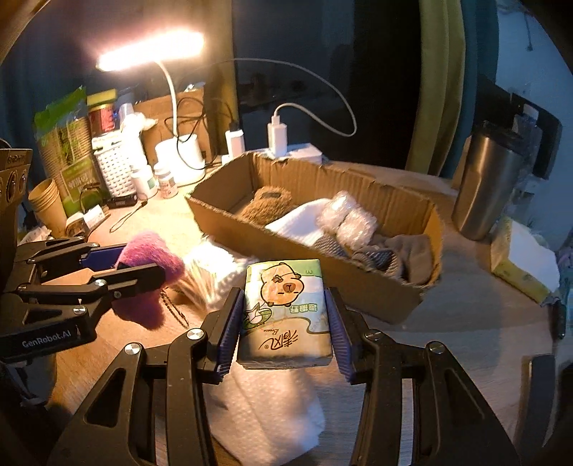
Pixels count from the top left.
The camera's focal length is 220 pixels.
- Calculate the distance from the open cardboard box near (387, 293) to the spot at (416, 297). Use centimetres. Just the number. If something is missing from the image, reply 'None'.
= 2.3
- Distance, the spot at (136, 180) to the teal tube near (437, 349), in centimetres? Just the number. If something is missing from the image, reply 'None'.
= None
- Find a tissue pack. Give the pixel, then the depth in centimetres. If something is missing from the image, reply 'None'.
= (284, 308), 10.8 centimetres
